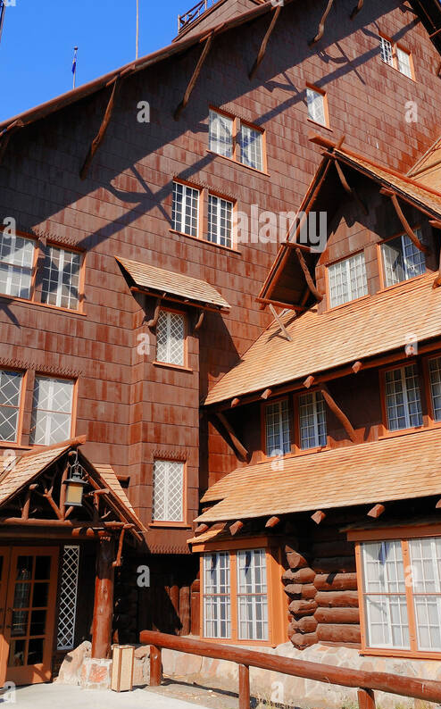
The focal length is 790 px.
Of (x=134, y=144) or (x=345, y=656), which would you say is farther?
(x=134, y=144)

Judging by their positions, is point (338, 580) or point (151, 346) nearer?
point (338, 580)

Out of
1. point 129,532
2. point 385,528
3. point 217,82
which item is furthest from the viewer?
point 217,82

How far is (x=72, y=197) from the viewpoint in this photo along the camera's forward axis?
2057cm

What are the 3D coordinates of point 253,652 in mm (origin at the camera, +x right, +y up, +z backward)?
(561, -4847, -13565)

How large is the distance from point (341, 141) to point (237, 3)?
12655mm

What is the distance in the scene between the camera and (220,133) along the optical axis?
2474 centimetres

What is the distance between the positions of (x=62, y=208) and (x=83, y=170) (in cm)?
130

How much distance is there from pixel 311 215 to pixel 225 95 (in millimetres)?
6032

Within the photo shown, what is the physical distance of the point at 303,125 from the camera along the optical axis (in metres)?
27.1

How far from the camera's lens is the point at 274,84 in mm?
26424

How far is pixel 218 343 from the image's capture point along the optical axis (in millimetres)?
22847

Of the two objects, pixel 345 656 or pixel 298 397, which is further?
pixel 298 397

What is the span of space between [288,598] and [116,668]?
161 inches

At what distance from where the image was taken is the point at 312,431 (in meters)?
19.9

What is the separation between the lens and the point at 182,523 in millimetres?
20305

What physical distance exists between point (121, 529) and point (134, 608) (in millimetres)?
3344

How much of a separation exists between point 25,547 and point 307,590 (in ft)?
20.6

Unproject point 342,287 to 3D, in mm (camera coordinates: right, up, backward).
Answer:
(3287, 1797, -21087)

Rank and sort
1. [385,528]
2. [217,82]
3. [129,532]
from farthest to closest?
[217,82] > [129,532] > [385,528]

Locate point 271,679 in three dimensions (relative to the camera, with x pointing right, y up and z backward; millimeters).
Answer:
(1073, -6541, -16774)

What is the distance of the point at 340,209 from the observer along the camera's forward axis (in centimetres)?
2122

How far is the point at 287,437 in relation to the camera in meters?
20.8
